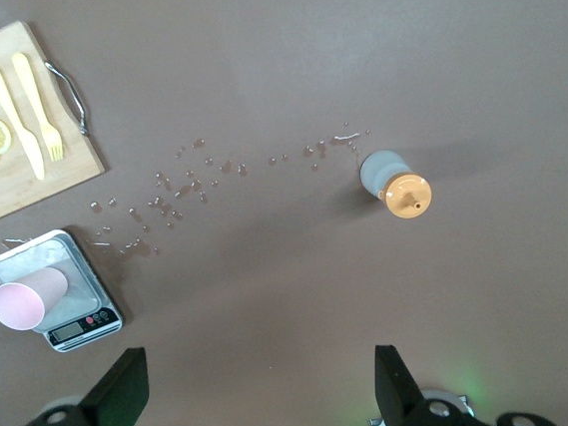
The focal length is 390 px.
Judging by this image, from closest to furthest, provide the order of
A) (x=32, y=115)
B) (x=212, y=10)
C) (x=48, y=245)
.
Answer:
(x=212, y=10) < (x=32, y=115) < (x=48, y=245)

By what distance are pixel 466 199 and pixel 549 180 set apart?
0.128 meters

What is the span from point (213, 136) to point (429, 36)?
1.144 feet

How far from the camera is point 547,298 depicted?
64.5cm

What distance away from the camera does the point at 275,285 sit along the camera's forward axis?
26.19 inches

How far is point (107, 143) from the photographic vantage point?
2.006 ft

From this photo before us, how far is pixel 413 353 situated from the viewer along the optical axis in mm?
687

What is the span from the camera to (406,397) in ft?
0.372

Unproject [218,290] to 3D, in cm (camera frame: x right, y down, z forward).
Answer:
(-11.4, 13.5, 67.4)

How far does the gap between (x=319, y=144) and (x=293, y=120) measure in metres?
0.054

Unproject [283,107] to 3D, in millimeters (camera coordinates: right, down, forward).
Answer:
(-1, -160, 582)

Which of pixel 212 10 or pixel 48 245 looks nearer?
pixel 212 10

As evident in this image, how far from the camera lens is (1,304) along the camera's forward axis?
554mm

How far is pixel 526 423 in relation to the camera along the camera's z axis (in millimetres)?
94

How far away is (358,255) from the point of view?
0.642m

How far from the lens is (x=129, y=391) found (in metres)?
0.132

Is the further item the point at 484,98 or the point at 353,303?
the point at 353,303

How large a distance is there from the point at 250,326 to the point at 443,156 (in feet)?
1.423

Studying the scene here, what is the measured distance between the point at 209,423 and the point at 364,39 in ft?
2.434

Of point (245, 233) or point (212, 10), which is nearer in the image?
point (212, 10)

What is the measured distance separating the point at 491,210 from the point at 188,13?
1.805 ft

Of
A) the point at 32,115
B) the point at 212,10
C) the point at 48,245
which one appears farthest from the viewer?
the point at 48,245

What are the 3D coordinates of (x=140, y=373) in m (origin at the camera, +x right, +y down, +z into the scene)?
(-0.053, 0.060, 0.143)
